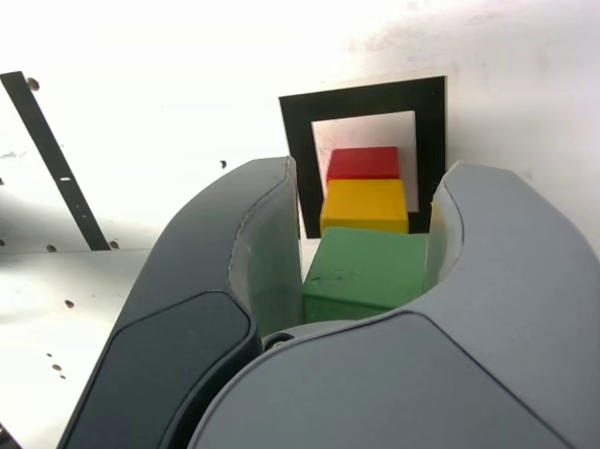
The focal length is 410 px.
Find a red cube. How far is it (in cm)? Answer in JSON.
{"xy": [350, 162], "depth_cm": 24.1}
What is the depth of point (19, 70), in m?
0.27
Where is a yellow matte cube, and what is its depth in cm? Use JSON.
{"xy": [368, 204], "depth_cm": 20.1}
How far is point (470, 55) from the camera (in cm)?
22.0
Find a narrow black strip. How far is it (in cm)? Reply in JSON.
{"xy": [13, 80], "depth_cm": 27.6}
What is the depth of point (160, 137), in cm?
27.9
